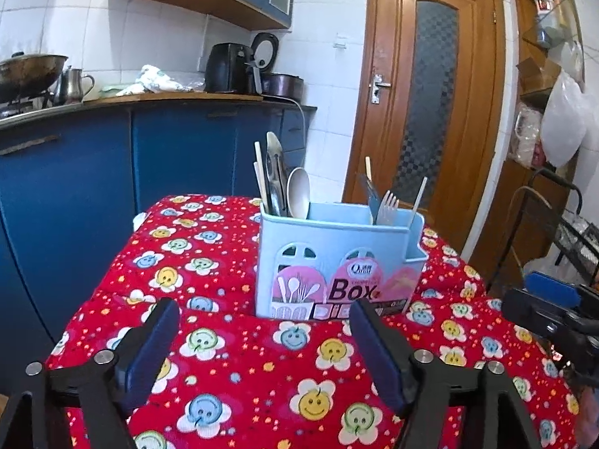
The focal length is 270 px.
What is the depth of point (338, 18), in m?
1.242
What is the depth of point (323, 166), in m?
1.679
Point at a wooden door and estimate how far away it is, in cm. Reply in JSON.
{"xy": [431, 100], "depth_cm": 119.0}
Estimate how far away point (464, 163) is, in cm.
121.9
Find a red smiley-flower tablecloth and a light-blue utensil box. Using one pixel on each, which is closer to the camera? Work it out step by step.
Red smiley-flower tablecloth: at (256, 403), depth ≈ 18.2 cm
Light-blue utensil box: at (339, 262), depth ≈ 24.9 cm
Comparison: 18.2 < 24.9
Closer: red smiley-flower tablecloth
